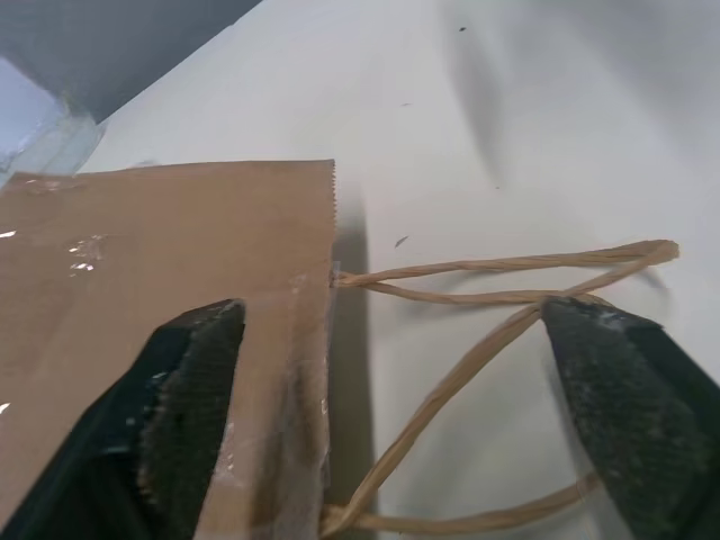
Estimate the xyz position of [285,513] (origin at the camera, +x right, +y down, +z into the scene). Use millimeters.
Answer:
(-16, 53, 96)

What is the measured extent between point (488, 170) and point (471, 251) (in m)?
0.041

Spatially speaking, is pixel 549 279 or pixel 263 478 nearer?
pixel 263 478

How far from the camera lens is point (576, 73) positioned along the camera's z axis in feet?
0.601

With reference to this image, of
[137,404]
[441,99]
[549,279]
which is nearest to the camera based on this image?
[137,404]

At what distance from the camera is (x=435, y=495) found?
0.116 m

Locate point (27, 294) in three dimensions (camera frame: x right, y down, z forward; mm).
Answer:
(-116, 7, 153)

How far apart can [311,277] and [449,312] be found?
49mm

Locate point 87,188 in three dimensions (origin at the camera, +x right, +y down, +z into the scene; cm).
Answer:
(-10.8, -3.3, 17.5)

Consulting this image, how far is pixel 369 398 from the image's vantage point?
0.480 ft

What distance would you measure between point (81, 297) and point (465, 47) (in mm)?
220

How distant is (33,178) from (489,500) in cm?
20.5

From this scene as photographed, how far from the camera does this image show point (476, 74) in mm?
221

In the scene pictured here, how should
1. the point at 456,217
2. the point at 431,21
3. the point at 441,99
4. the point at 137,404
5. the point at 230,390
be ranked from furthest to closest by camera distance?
the point at 431,21 → the point at 441,99 → the point at 456,217 → the point at 230,390 → the point at 137,404

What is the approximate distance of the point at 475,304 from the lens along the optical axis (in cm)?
14.6

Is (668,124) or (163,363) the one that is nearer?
(163,363)

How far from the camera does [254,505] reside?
0.097 metres

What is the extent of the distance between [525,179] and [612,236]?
43 mm

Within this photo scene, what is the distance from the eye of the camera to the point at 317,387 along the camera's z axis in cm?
11.4

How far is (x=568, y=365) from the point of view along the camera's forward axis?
9.2 cm

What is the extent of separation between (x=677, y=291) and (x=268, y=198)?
0.127 metres

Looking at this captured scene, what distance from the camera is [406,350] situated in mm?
151

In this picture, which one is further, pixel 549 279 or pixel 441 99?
pixel 441 99
